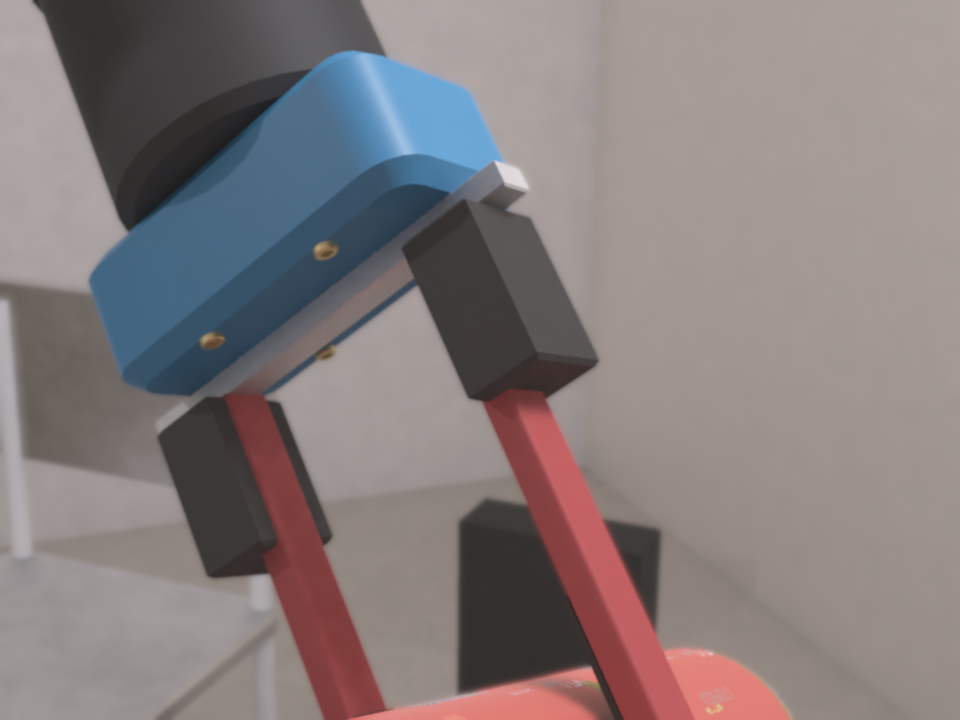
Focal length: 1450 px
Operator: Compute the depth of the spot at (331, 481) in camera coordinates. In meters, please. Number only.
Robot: 3.37
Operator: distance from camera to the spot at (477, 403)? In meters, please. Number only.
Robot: 3.45
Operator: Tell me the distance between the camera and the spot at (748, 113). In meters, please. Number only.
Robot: 2.77
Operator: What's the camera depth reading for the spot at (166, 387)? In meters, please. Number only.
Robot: 0.31
